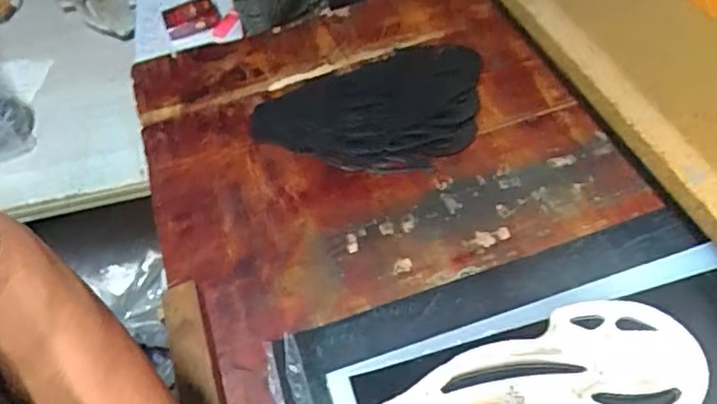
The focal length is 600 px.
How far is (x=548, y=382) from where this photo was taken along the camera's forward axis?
17.00 inches

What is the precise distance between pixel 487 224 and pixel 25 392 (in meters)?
0.41

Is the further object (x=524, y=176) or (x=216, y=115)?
(x=216, y=115)

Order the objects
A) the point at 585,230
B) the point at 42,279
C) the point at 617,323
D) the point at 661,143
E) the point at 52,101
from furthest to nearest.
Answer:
1. the point at 52,101
2. the point at 585,230
3. the point at 661,143
4. the point at 617,323
5. the point at 42,279

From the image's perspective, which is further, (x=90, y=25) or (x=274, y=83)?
(x=90, y=25)

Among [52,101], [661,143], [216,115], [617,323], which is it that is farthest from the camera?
[52,101]

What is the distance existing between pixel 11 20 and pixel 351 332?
3.225 ft

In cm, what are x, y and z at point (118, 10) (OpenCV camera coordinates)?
(-42.9, -34.3, 107.1)

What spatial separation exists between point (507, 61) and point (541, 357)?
337 mm

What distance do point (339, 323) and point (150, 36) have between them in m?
0.69

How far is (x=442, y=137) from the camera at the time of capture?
0.63 metres

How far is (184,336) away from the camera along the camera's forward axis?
20.59 inches

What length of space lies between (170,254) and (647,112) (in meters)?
0.48

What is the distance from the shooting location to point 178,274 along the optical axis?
1.911 feet

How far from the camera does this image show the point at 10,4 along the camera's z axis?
1122 millimetres

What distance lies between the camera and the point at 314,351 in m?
0.52

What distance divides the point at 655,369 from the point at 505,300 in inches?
4.85

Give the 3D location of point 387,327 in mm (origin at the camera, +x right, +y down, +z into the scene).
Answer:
(25, 108, 514)

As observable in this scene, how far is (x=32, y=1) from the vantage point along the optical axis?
113.3cm

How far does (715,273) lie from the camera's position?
49.4 cm

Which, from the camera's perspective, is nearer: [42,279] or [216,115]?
[42,279]

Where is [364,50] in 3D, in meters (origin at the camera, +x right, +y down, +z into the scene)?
(0.008, -0.187, 0.740)

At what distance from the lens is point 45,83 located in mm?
1016
